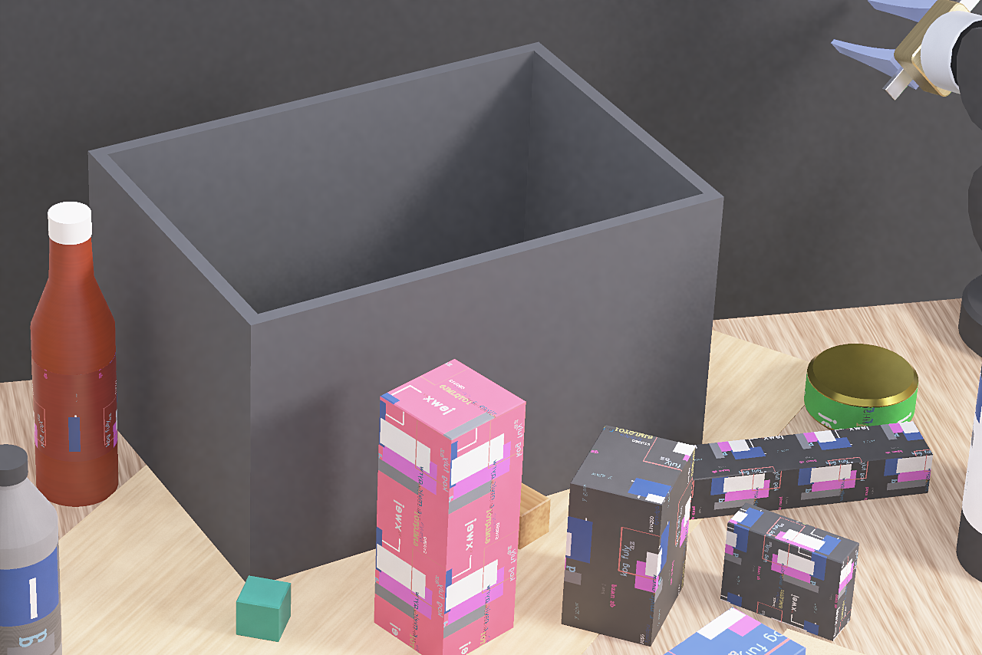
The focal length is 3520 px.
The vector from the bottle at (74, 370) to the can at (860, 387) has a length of 0.60 metres.
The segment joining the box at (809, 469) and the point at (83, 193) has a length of 0.71 metres.
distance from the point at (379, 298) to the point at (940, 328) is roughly 0.59 metres
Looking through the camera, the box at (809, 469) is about 2.57 metres away.
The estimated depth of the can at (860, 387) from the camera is 2.66 metres.
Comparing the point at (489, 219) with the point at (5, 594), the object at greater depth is the point at (489, 219).
